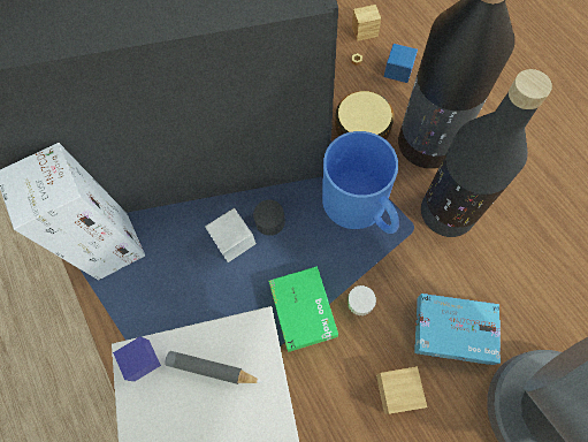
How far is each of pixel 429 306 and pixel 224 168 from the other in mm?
310

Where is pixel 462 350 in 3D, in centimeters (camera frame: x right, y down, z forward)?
(20.0, 15.3, 61.2)

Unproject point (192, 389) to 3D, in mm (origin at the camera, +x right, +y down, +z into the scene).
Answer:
(-105, 175, 540)

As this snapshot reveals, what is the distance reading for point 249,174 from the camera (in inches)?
26.65

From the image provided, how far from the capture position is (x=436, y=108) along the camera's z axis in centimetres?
58.9

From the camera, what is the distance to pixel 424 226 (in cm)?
69.7

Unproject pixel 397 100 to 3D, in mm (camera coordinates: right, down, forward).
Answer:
(161, -187, 768)

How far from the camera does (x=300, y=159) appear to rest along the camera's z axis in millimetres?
663

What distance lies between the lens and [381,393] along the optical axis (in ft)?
2.015

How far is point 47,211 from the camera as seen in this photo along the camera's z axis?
494mm

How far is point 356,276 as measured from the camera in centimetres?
67.5

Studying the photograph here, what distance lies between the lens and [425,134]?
0.647 metres

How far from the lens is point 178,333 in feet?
1.839
